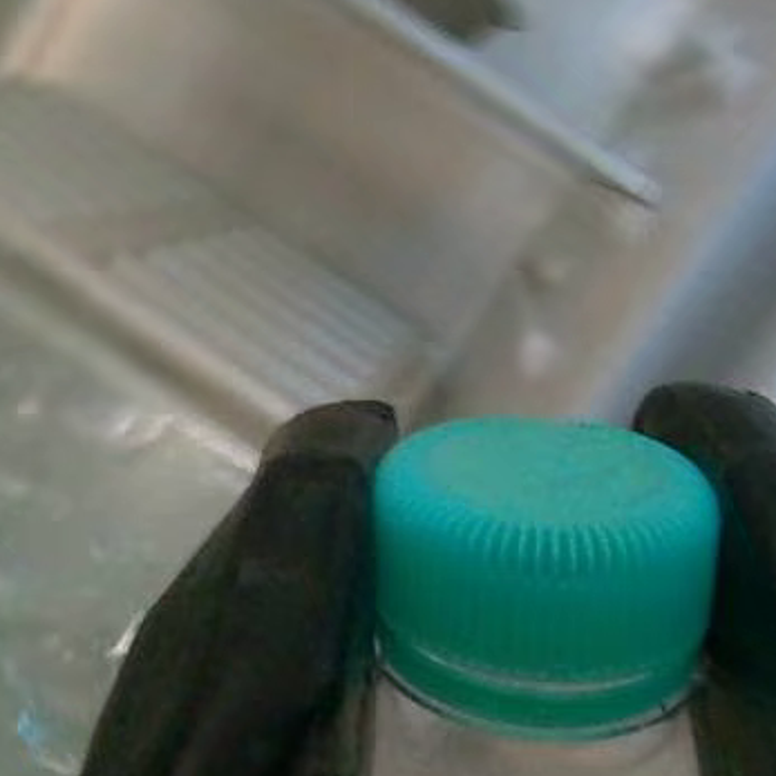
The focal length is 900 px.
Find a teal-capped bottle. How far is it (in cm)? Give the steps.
Location: (546, 540)
Endpoints: (383, 665), (696, 665)
Size in the image = 696 - 383 = 313 px
Real size ≈ 2.6 cm
Depth = focal length * real size / size in the image = 900 * 2.6 / 313 = 7.5 cm
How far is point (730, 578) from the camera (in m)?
0.07
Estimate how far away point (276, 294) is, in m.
0.49
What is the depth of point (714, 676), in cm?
7.5
